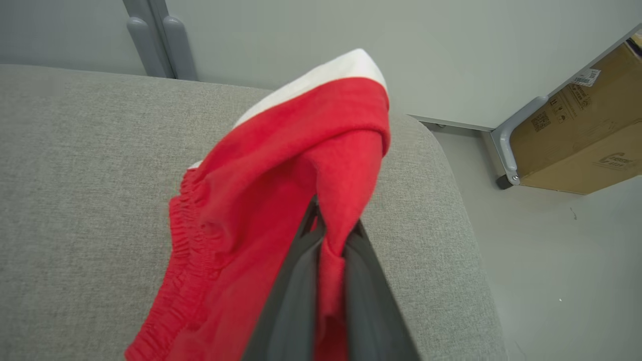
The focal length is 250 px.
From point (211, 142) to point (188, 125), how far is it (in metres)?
0.023

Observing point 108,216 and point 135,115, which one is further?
point 135,115

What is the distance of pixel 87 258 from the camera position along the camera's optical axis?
0.483 ft

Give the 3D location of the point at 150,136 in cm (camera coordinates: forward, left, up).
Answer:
(18.7, 13.0, 3.2)

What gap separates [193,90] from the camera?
213 mm

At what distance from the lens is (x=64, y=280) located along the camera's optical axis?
13.8 cm

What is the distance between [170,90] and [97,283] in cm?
15.1

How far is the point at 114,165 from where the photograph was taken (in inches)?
6.81

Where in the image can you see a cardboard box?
[587,131]

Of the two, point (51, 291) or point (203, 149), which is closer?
point (51, 291)

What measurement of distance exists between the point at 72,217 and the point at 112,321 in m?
0.072

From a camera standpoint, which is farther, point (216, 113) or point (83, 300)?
point (216, 113)

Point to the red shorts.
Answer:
(281,200)

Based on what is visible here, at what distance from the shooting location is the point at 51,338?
124mm

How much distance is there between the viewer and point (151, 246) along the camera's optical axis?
15.8 cm

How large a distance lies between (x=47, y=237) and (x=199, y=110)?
130mm

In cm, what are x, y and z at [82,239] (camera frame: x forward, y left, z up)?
(15.1, 15.2, -3.9)

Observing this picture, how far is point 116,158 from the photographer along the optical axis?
17.5 cm

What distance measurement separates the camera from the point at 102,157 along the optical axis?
6.84 inches
